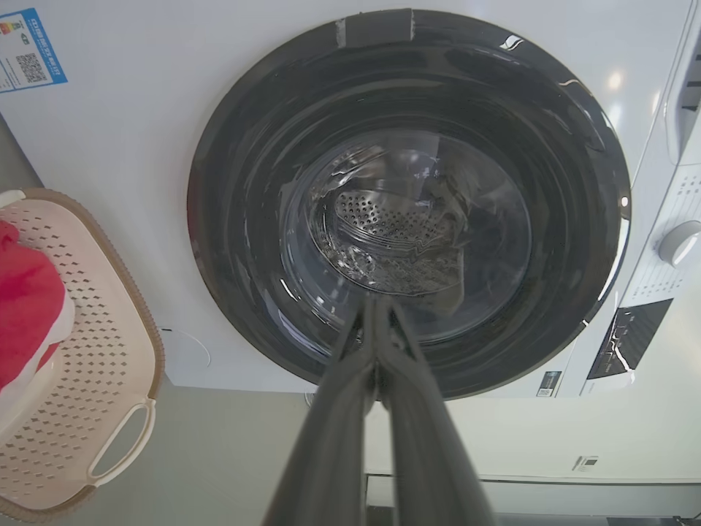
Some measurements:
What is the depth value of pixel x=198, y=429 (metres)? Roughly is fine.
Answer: 0.80 metres
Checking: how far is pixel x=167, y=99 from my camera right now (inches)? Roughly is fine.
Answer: 14 inches
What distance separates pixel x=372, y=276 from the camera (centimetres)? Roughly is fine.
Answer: 49 centimetres
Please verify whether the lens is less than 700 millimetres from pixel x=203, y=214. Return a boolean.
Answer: true
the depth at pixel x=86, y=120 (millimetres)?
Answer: 392 millimetres
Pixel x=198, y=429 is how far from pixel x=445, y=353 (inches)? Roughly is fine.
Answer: 24 inches
